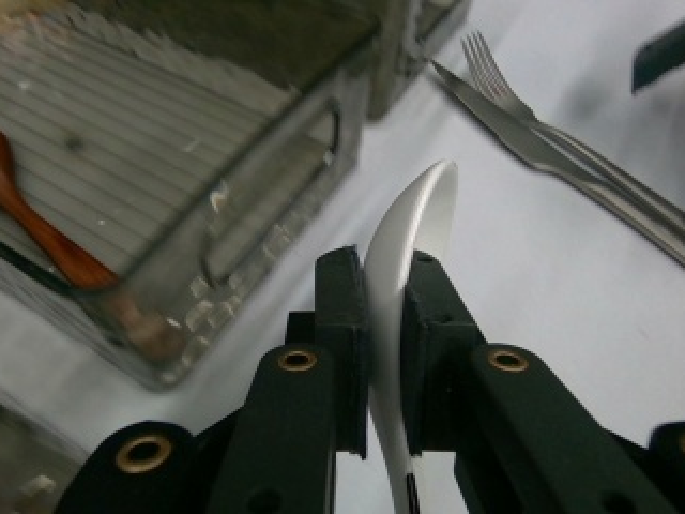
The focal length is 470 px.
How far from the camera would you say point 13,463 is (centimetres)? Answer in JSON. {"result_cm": 15.1}
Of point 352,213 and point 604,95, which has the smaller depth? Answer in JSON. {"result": "point 352,213"}
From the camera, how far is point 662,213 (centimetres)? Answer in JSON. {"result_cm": 24.0}
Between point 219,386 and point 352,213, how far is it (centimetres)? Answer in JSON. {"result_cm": 10.1}
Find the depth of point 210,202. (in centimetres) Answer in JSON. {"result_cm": 13.0}
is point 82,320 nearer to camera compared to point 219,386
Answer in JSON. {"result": true}
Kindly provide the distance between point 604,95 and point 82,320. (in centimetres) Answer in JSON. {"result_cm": 31.5}
